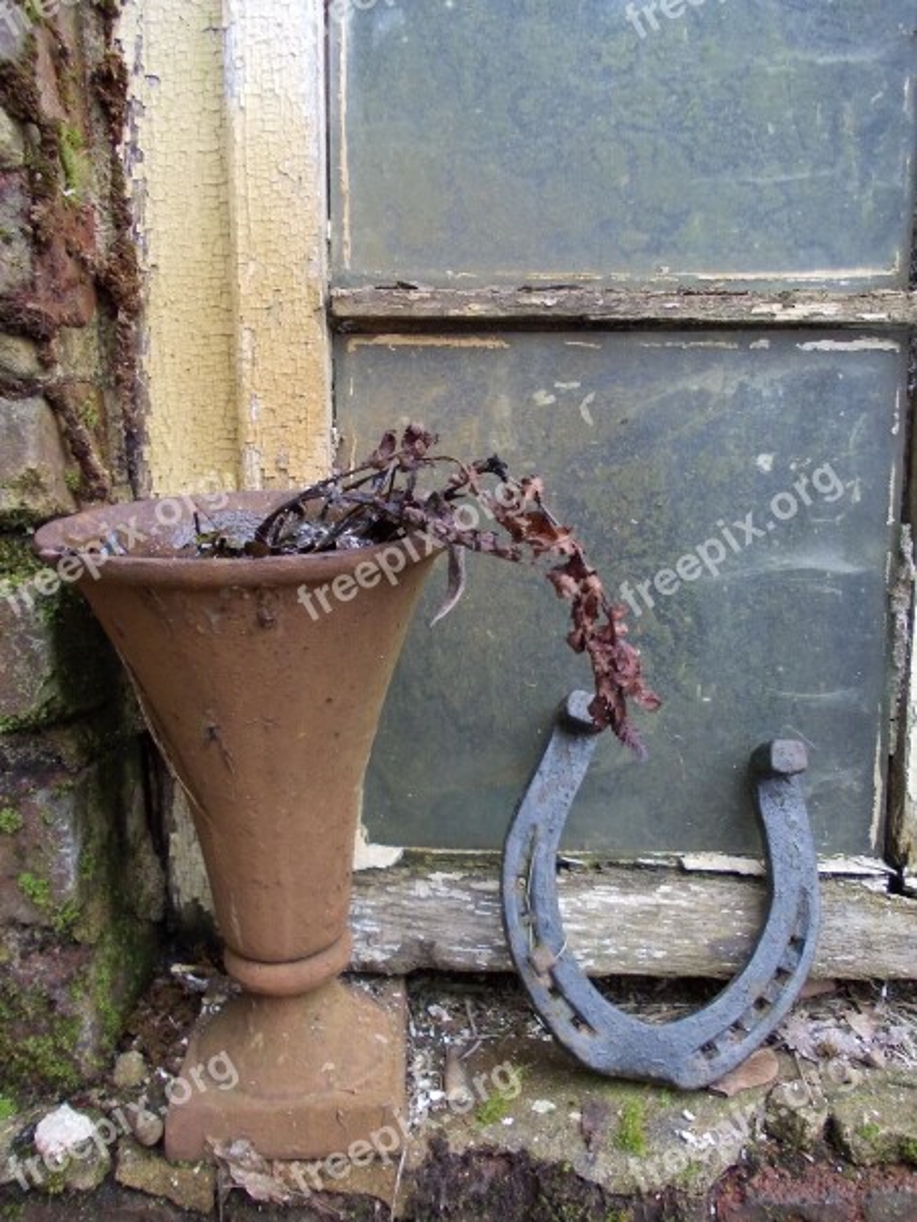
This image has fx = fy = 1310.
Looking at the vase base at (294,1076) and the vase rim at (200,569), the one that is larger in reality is the vase rim.
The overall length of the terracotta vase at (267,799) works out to 24.9 cm.
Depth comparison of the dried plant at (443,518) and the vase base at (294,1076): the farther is the vase base.
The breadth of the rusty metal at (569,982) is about 14.9 cm.
